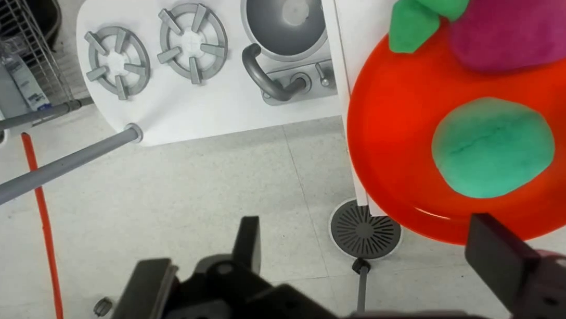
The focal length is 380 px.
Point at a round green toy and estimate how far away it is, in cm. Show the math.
Location: (495, 148)
Edge pixels: (471, 102), (514, 189)
Span in the image = √((514 - 471)² + (189 - 102)²) = 97 px
Real span ≈ 6.1 cm
Depth = focal length × real span / span in the image = 380 × 6.1 / 97 = 23.9 cm
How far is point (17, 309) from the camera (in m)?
1.988
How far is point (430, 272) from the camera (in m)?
1.213
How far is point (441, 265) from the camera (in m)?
1.192
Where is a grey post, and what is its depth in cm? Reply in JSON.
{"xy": [57, 169], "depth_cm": 62.1}
